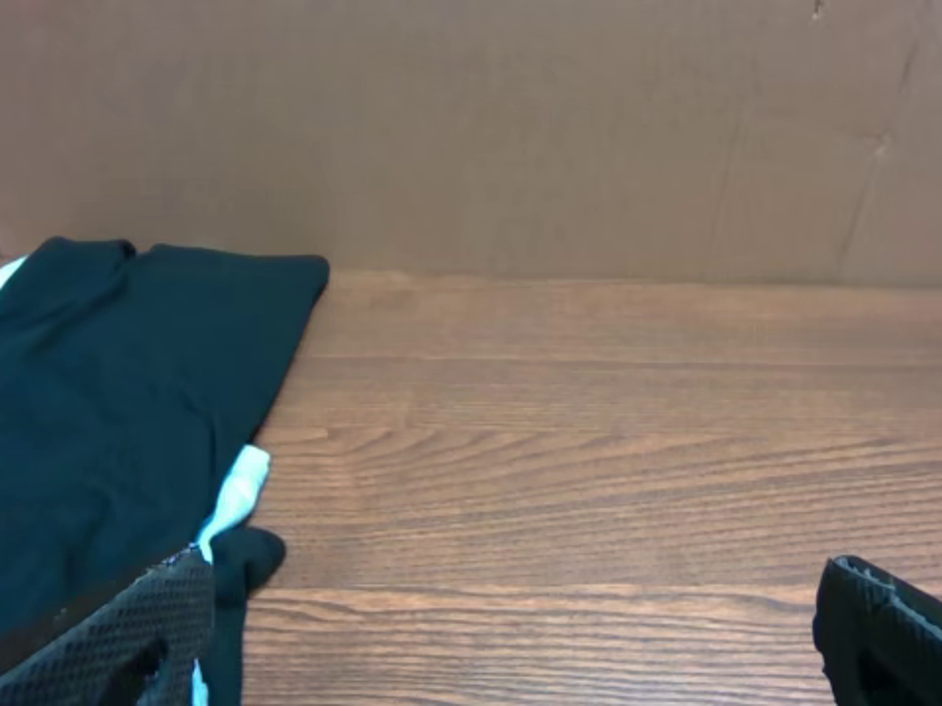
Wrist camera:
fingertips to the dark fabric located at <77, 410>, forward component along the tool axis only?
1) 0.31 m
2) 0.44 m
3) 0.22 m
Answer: 3) 0.22 m
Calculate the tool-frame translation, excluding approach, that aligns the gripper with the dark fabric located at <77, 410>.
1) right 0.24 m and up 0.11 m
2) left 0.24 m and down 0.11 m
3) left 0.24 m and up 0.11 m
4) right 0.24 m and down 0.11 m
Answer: 2) left 0.24 m and down 0.11 m
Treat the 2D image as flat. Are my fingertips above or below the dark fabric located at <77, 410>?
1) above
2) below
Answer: 2) below
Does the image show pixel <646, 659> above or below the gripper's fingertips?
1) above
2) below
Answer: 2) below
